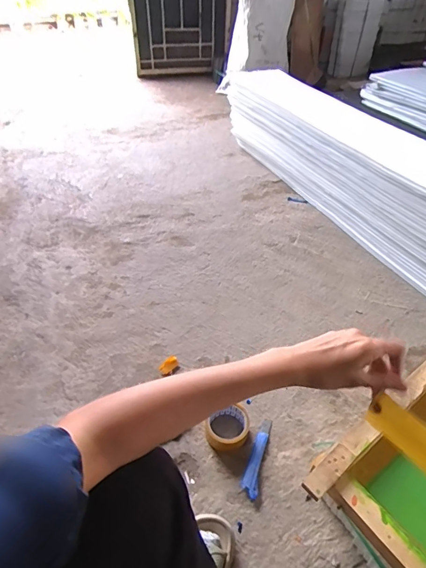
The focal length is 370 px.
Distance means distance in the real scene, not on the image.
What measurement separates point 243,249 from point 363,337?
87.5 cm

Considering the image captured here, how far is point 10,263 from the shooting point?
1145 millimetres

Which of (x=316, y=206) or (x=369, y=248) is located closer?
(x=369, y=248)

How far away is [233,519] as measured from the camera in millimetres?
672

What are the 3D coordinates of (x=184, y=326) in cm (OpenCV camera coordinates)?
(-7.7, 11.5, 99.4)

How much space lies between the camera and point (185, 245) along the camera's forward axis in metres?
1.242

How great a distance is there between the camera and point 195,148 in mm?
1784

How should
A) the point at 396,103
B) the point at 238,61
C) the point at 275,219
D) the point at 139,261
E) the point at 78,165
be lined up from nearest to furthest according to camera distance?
the point at 139,261 → the point at 275,219 → the point at 78,165 → the point at 396,103 → the point at 238,61

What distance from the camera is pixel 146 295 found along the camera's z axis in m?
1.083

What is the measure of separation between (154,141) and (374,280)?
4.069ft

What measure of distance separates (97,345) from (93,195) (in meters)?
0.719

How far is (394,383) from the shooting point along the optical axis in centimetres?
37.6

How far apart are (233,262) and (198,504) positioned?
0.693 m

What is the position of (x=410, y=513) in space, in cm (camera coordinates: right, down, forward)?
(28.9, 33.7, 54.3)

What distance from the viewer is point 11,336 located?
972mm

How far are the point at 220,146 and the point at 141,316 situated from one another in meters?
1.133

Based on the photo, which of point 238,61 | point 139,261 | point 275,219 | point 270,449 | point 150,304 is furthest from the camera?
point 238,61

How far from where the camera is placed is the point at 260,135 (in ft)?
5.204

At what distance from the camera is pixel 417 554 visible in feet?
1.622

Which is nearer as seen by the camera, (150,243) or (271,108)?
(150,243)

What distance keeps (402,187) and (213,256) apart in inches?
22.82

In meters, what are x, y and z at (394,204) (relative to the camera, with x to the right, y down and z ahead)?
(0.521, -0.229, 1.061)
